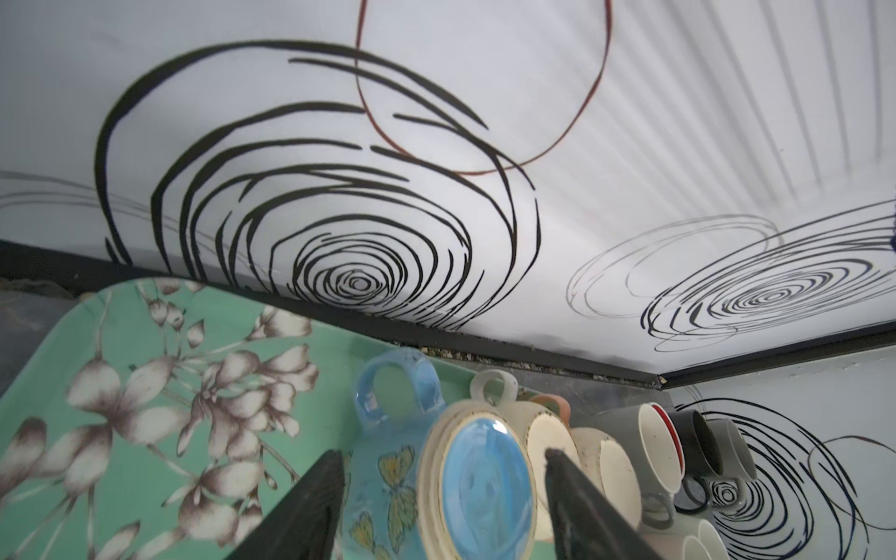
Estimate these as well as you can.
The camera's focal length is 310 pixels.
A vertical line starts at the photo's centre and slides sideways. To cross the white mug at (639, 428) before reaching a side edge, which way should it slide, left or right? Return JSON.
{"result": "right"}
After a 90-degree counterclockwise rotation of the image, is the white mug at (639, 428) positioned below or above the blue butterfly mug at (440, 481)? Return JSON.
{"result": "above"}
Right or left: which direction should I push the green tray at (122, 374) to widen its gap from the photo's centre line? Return JSON.
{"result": "left"}
